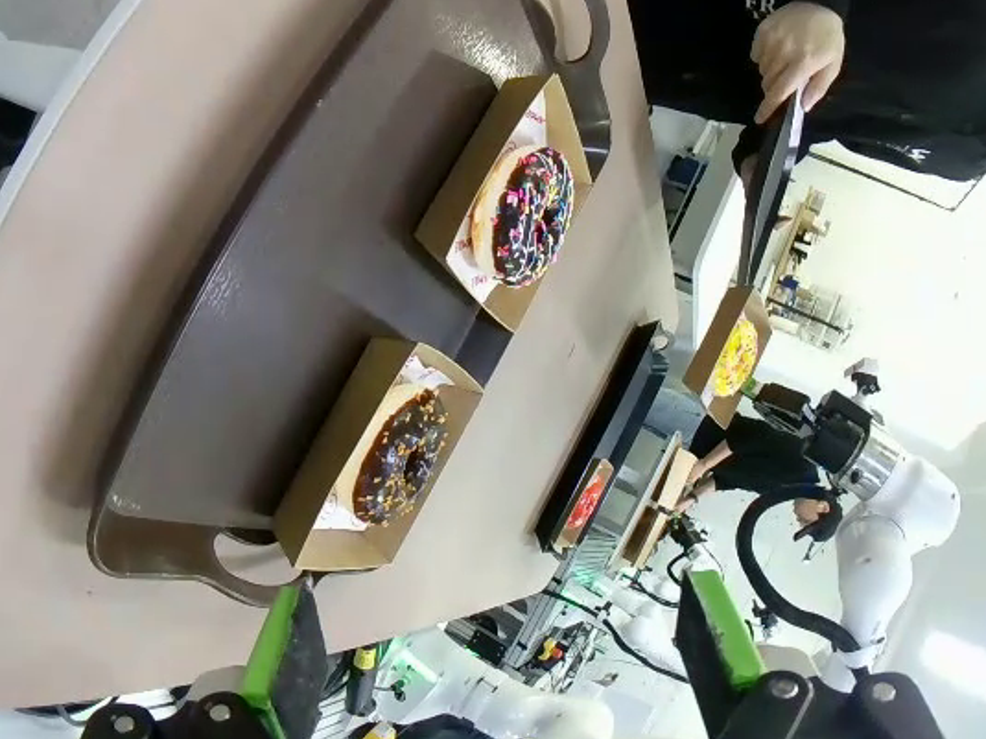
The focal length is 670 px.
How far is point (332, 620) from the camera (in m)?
0.49
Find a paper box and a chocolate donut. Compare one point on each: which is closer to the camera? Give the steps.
Paper box: pixel (358, 415), depth ≈ 35.3 cm
Chocolate donut: pixel (399, 465), depth ≈ 40.1 cm
Depths: 35.3 < 40.1
Closer: paper box
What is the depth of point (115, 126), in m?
0.19
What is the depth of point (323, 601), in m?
0.46
